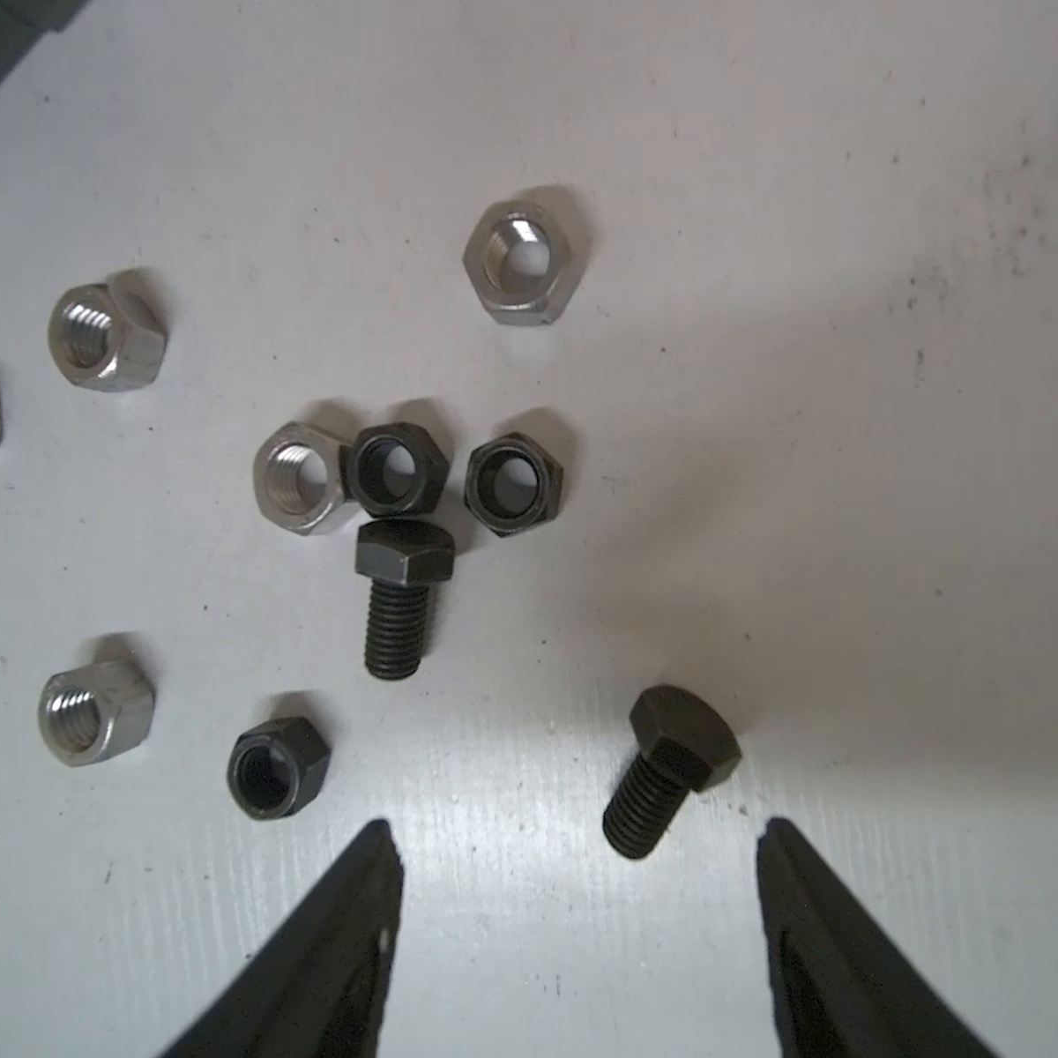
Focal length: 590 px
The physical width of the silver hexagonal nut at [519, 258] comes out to 25mm.
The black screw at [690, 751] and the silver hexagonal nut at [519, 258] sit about 116mm from each other.
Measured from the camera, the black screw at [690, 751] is 126mm away.
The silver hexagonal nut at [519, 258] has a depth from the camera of 148mm.
